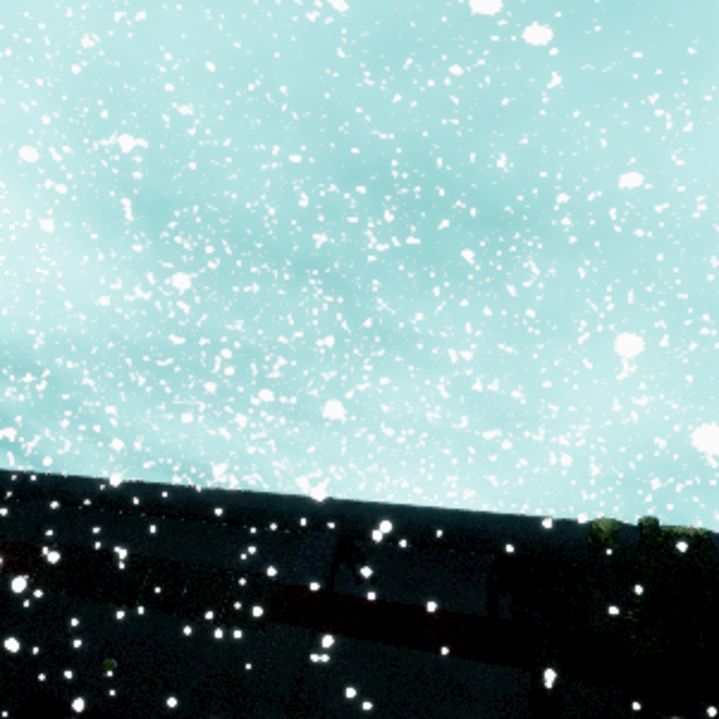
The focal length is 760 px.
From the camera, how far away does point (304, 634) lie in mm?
19239

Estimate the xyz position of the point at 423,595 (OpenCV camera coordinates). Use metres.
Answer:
(1.53, 5.78, 18.79)

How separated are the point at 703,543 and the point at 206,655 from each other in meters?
12.5

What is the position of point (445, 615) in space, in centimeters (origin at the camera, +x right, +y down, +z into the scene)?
(200, 608, 1832)

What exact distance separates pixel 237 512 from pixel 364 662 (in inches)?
231

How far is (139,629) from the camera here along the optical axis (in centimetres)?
2150

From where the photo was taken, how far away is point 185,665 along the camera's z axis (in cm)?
2033

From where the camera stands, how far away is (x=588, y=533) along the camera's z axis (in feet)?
58.4

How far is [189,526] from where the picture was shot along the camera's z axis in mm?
22790

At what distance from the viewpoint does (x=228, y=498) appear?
887 inches

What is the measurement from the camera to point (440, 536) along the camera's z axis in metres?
19.2

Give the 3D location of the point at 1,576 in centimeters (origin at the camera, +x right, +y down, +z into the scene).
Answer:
(-1150, 701, 2441)

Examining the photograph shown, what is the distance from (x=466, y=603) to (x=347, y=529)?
377 centimetres

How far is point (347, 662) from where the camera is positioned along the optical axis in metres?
18.6

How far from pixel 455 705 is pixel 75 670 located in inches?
437

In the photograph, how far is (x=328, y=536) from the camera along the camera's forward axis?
20499mm
